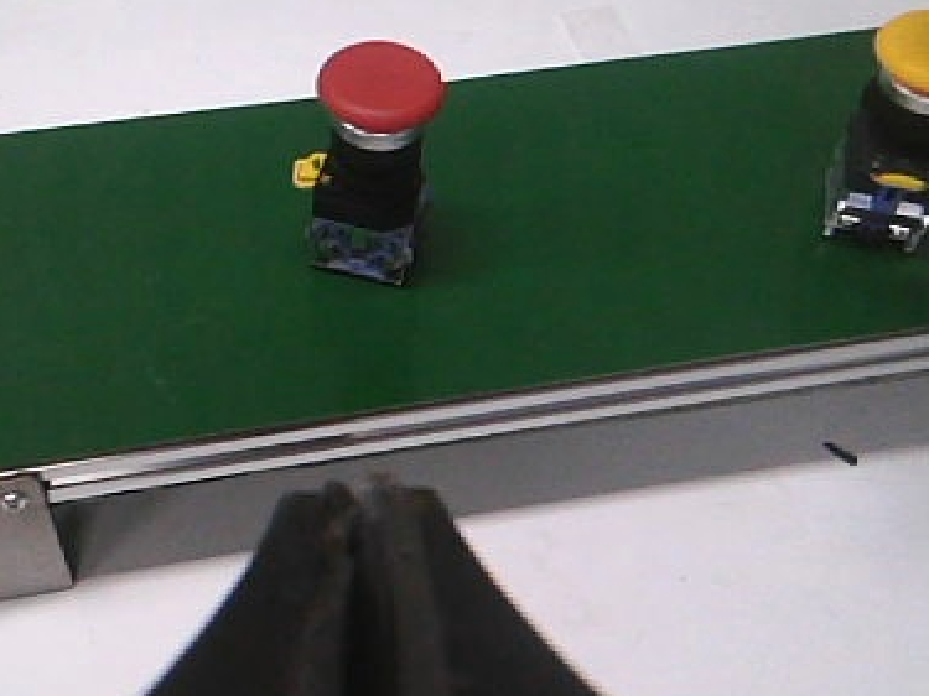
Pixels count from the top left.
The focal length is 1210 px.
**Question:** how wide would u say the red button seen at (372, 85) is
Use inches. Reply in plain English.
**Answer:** The estimated width of the red button seen at (372, 85) is 1.4 inches.

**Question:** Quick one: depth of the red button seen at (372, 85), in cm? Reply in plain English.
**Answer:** The distance between the lens and the red button seen at (372, 85) is 34.9 centimeters.

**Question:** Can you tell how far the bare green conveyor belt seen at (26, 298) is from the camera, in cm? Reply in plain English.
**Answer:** The distance between the lens and the bare green conveyor belt seen at (26, 298) is 39.8 centimeters.

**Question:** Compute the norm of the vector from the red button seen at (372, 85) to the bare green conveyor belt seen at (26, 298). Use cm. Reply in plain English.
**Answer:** As the crow flies, the red button seen at (372, 85) to the bare green conveyor belt seen at (26, 298) is 13.8 centimeters.

